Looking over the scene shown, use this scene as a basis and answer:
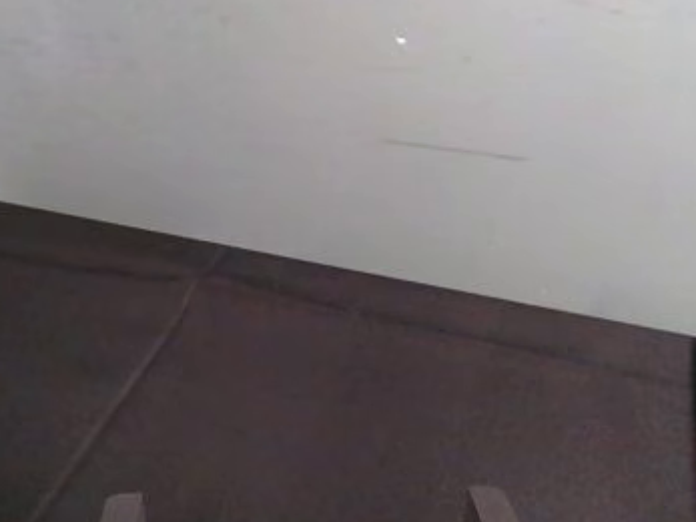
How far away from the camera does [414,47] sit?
0.644 meters

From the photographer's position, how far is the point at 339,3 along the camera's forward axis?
2.108ft

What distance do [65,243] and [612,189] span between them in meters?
0.431

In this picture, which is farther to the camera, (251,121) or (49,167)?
(49,167)

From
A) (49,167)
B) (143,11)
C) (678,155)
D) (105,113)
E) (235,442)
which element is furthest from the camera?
(49,167)

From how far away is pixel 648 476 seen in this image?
33.7 cm

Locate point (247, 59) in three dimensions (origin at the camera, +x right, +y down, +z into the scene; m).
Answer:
(-0.089, -0.178, 0.694)

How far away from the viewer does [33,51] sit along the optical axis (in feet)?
2.491

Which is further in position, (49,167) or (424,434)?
(49,167)

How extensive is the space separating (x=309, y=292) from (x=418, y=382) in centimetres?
8.6

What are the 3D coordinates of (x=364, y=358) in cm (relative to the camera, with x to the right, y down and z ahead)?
(0.7, 4.7, 38.9)

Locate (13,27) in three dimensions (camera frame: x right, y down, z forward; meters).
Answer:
(-0.333, -0.234, 0.752)

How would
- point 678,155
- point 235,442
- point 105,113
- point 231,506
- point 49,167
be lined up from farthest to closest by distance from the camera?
point 49,167
point 105,113
point 678,155
point 235,442
point 231,506

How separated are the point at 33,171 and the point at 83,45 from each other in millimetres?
181

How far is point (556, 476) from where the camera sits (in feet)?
1.097

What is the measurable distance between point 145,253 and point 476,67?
1.051 feet

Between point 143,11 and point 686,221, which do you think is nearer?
point 686,221

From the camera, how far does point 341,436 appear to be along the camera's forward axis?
1.139ft

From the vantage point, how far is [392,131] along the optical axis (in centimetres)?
69.0

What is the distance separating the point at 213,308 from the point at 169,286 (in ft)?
0.107

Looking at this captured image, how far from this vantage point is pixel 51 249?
45.9 centimetres

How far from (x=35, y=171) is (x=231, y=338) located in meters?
0.551

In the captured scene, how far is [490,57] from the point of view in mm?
630
